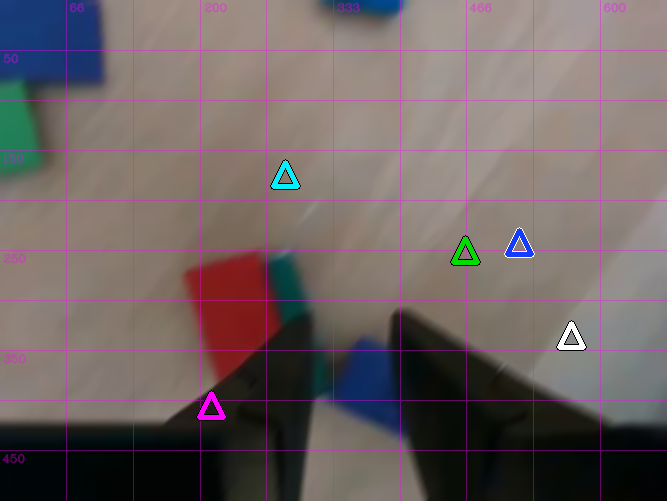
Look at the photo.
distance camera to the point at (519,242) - 133mm
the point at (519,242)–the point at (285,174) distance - 71mm
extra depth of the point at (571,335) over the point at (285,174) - 23mm
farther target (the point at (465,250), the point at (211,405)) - the point at (465,250)
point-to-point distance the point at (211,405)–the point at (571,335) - 119mm
